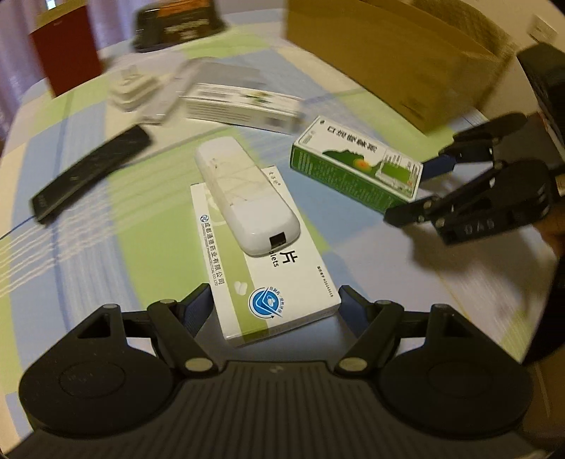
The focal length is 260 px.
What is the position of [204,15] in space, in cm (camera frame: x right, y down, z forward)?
(-13.8, -40.5, 37.4)

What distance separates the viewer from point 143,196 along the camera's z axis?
21.4 cm

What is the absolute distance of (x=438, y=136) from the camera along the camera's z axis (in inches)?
11.58

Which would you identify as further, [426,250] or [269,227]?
[426,250]

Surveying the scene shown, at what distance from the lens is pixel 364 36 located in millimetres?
278

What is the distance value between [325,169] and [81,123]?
322mm

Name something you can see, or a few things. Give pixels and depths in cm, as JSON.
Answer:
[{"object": "green box", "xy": [353, 169], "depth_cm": 20.5}, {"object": "black remote", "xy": [88, 176], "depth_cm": 20.5}, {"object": "white medicine box", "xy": [282, 282], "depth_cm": 14.2}]

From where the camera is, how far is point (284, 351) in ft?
0.517

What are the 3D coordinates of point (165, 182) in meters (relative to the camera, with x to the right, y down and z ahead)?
(-0.101, -0.039, 0.223)

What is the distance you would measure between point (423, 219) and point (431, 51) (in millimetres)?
210

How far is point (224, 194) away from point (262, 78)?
24.5 centimetres

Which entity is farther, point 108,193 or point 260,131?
point 260,131

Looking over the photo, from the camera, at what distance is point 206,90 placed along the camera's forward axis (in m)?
0.260

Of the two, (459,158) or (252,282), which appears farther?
(459,158)

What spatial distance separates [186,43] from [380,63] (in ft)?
1.147

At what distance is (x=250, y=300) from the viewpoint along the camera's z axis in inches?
5.36

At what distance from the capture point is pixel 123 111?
0.276m

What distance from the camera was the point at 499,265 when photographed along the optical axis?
0.199 metres
